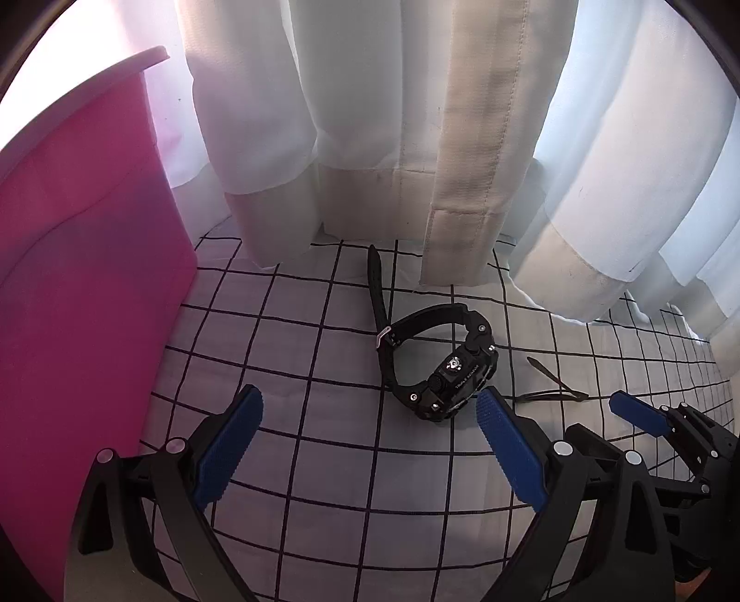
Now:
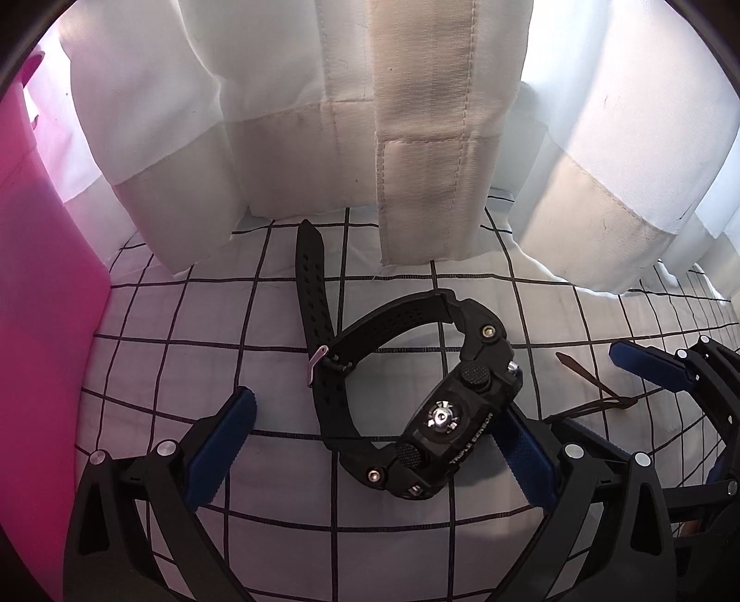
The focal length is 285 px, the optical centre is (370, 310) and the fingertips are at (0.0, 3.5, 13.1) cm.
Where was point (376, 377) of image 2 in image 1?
[411, 354]
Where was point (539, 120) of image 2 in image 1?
[542, 189]
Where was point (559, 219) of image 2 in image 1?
[541, 266]
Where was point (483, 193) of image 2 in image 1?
[490, 246]
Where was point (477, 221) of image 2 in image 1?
[485, 262]
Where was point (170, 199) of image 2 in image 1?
[276, 214]
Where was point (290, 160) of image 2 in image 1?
[365, 202]
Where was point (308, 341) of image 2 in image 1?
[376, 324]
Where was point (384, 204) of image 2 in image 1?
[428, 246]
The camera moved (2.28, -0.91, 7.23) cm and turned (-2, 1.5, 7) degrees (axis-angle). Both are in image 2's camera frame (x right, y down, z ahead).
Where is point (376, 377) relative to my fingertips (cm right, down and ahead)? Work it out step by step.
In image 1: (411, 354)
Lens distortion: small
Corrected for the turn = (411, 354) rotated by (2, -1.5, -7) degrees = (408, 339)
Disparity in y = 339 - 377 = -38 px
Pixels from centre = 339 - 310 = 29 px
Depth = (focal length * move down - pixels from centre * move ahead) / disparity = (285 * (-0.91) - 29 * 7.23) / (-38) = (-259.35 - 209.67) / (-38) = -469.02 / (-38) = 12.3 cm
Right of the camera = (x - centre x) * depth / focal length = (376 - 370) * 12.3 / 285 = 0.3 cm
Down from the camera = (y - centre y) * depth / focal length = (377 - 310) * 12.3 / 285 = 2.9 cm
From the fingertips = (right, down, depth) - fingertips = (0.3, 2.9, 12.3) - (0.0, 3.5, 13.1) = (0.3, -0.6, -0.8) cm
Between the fingers? yes
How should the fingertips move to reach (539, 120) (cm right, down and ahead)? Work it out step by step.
In image 1: (542, 189)
Lens distortion: too large to triangulate
Depth: about 13.1 cm
Right of the camera: about 11.2 cm
Down from the camera: about -12.6 cm
From the fingertips = (right, down, depth) - fingertips = (11.2, -12.6, 13.1) - (0.0, 3.5, 13.1) = (11.2, -16.1, 0.0) cm
Between the fingers? no
